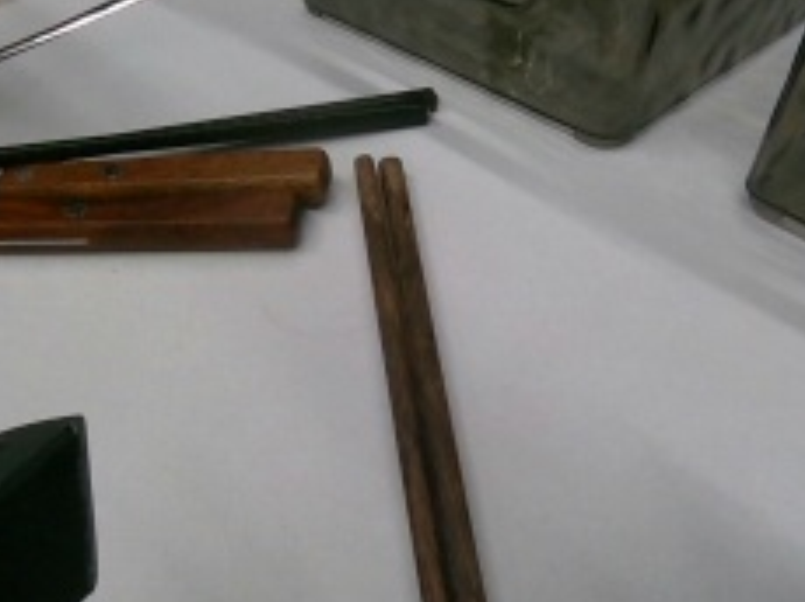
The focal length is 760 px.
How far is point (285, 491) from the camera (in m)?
0.159
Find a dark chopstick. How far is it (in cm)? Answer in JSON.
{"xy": [453, 593], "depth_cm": 14.2}
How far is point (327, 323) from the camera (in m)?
0.189
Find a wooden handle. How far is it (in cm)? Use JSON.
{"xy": [246, 218], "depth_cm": 20.0}
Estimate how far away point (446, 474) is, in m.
0.156
